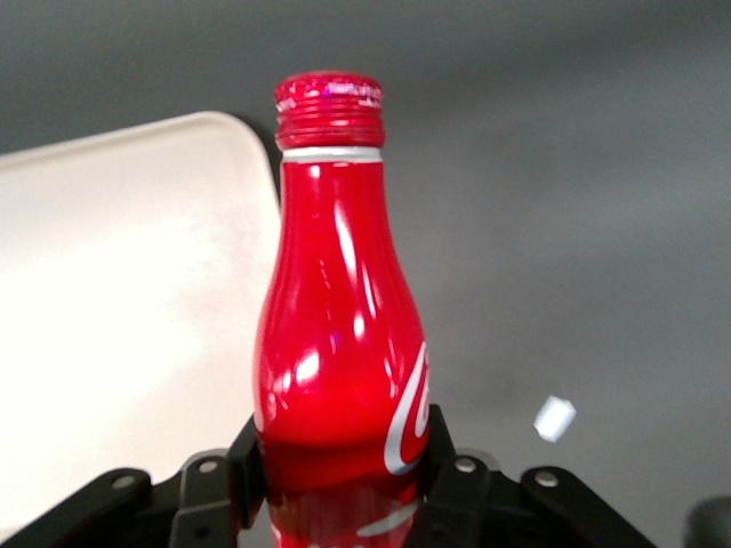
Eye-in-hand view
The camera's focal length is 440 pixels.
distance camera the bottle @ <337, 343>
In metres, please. Close to 0.103 m.
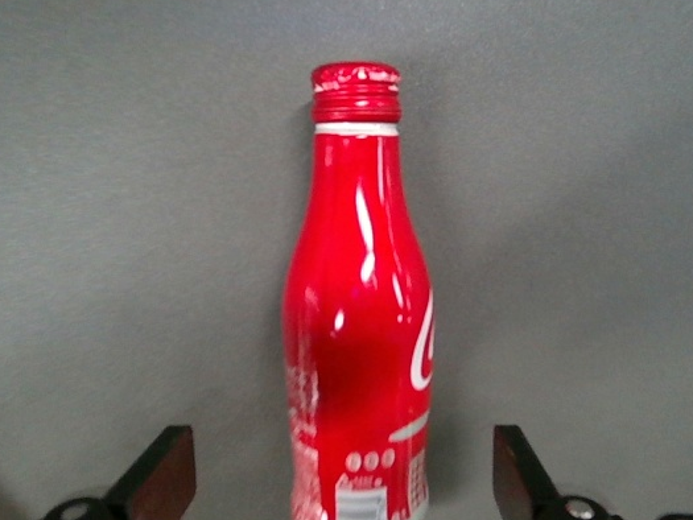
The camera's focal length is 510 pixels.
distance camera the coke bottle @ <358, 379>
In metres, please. Close to 0.150 m.
